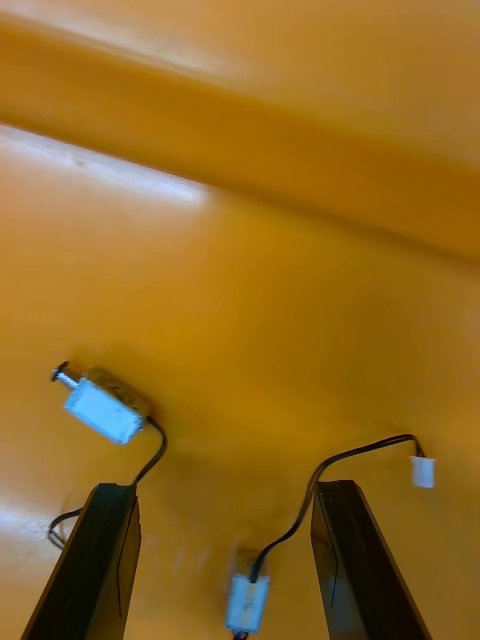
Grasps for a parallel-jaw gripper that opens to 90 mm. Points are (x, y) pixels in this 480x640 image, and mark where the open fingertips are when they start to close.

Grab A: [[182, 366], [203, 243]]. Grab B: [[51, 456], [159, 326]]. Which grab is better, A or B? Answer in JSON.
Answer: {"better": "B", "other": "misses"}

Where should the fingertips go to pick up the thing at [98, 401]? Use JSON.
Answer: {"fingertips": [[74, 437], [132, 350]]}

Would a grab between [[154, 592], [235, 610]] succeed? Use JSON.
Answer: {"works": false, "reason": "finger_hits_object"}

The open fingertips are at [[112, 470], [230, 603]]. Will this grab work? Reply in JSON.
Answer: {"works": false, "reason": "finger_hits_object"}

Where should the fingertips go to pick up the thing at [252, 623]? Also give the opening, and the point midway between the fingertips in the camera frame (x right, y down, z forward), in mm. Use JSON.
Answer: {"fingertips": [[194, 582], [298, 591]], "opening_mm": 34, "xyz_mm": [5, 91, 128]}

